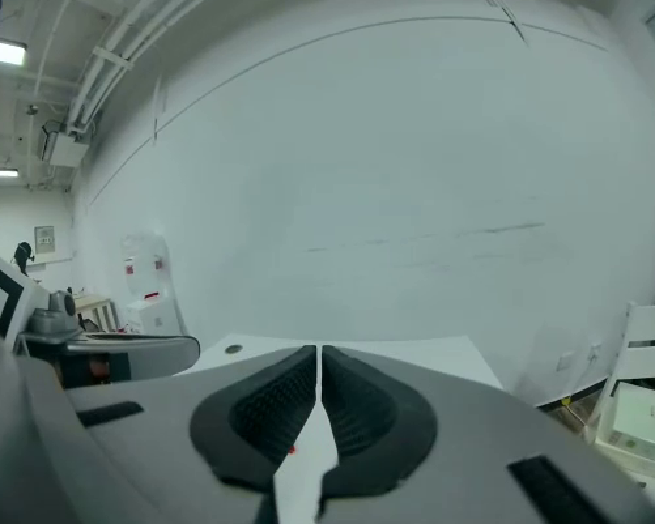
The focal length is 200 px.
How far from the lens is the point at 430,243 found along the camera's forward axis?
2.363ft

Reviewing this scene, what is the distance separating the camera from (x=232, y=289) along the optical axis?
1031 mm

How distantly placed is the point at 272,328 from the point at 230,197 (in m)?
0.721

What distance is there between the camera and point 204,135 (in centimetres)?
92.9

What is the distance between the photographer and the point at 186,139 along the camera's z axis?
38.49 inches

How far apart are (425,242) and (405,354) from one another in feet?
1.388

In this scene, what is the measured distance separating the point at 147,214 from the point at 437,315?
203.1 centimetres

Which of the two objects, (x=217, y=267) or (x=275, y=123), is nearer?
(x=275, y=123)

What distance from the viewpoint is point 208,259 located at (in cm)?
105.2

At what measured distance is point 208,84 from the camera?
0.868 metres

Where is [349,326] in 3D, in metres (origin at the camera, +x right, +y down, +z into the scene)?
(0.099, 0.285, 0.861)

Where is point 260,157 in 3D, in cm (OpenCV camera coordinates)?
(-32.3, -50.8, 85.4)

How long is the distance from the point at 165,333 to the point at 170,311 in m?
0.163

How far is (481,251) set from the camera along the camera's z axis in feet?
2.187

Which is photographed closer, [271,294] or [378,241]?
[378,241]

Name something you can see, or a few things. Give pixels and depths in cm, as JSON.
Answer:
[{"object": "desk", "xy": [421, 361], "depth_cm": 49.3}]

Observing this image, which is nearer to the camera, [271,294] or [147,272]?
[271,294]

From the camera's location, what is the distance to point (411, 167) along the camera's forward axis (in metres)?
0.690
